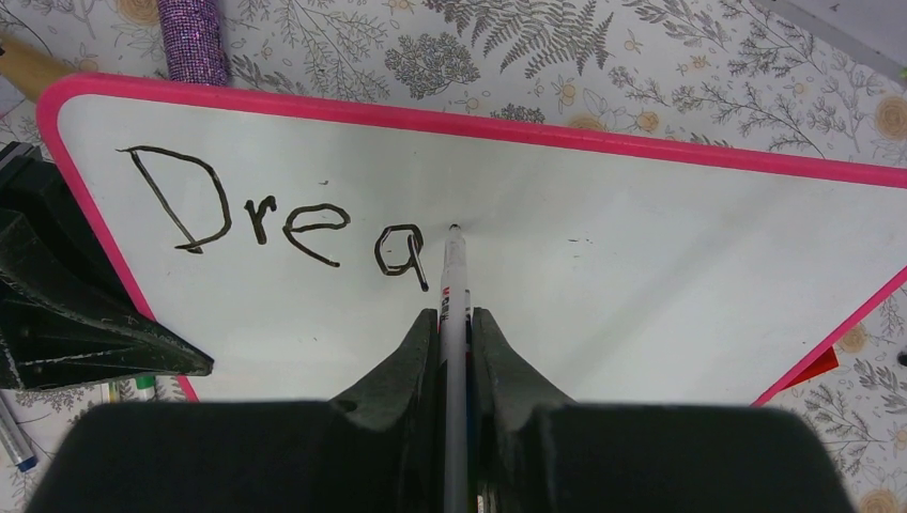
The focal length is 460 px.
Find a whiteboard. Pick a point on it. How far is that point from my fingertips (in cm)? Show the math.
Where the fingertips would meet: at (455, 318), depth: about 14.9 cm
Whiteboard: at (672, 269), depth: about 20.2 cm
Ahead = object depth - fingertip depth = 20.2 - 14.9 = 5.3 cm
Right of the fingertips: about 9.4 cm
Down from the fingertips: about -1.5 cm
Distance = sqrt(ahead^2 + right^2 + down^2) = sqrt(5.3^2 + 9.4^2 + (-1.5)^2) = 10.9 cm
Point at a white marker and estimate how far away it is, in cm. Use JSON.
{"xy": [451, 321], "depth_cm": 13.0}
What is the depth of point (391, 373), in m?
0.092
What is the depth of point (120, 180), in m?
0.172
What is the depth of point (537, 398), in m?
0.080
